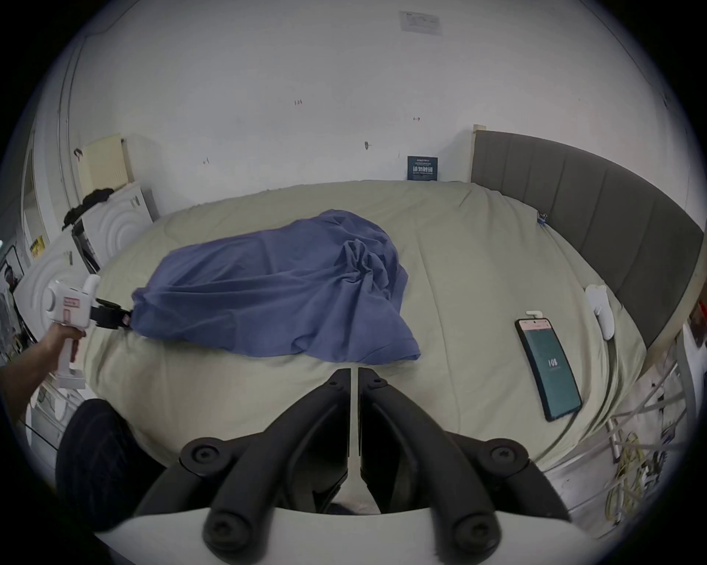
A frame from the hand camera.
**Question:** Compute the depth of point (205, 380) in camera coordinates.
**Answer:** The camera is 21.5 cm from point (205, 380).

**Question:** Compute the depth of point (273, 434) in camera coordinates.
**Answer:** The camera is 5.3 cm from point (273, 434).

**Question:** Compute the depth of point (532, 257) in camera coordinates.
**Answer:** The camera is 37.0 cm from point (532, 257).

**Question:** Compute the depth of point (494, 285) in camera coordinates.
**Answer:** The camera is 32.2 cm from point (494, 285).

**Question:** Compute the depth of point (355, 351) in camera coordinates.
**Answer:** The camera is 23.8 cm from point (355, 351).

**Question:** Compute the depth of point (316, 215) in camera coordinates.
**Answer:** The camera is 59.1 cm from point (316, 215).

